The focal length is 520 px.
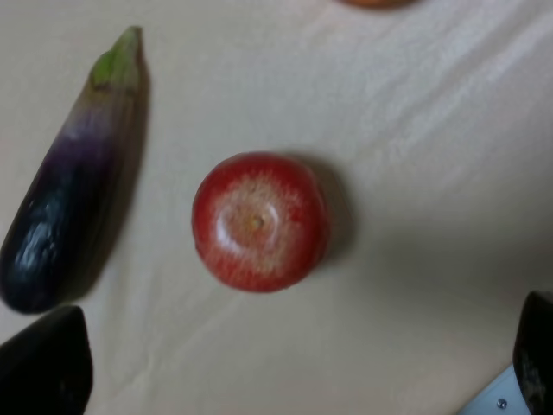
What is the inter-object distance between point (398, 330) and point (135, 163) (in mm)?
190

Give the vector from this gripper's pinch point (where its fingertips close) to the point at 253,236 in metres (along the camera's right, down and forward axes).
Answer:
(-0.017, -0.018, 0.129)

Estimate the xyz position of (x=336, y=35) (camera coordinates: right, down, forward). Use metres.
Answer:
(0.033, -0.106, 0.318)

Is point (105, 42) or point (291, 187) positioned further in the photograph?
point (105, 42)

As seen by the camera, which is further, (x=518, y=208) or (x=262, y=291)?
(x=518, y=208)

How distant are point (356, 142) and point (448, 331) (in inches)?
5.01

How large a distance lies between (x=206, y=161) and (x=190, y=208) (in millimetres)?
31

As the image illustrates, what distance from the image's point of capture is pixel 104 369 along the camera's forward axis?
0.323m

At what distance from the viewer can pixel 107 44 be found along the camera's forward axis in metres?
0.320

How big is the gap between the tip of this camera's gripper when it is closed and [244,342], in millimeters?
205

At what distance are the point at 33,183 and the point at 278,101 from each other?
147 mm

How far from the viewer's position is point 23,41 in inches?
12.67

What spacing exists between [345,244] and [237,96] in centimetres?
11.1

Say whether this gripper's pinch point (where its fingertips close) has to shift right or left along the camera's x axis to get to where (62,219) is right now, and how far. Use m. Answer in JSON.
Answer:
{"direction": "left", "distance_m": 0.121}

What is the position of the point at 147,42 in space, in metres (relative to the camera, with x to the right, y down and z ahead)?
(-0.082, -0.102, 0.320)

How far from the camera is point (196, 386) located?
1.058ft

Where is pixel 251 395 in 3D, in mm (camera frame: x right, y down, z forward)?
(-18, 113, 322)

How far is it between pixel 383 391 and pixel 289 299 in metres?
0.079

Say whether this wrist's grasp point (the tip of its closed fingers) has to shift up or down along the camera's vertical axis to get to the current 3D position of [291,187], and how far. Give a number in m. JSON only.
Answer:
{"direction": "up", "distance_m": 0.042}

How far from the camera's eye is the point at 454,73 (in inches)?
12.46

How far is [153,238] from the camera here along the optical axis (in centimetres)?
32.1

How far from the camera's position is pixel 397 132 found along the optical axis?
0.318m

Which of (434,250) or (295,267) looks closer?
(295,267)

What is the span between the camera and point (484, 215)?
0.317 m

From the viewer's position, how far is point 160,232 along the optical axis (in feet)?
1.053
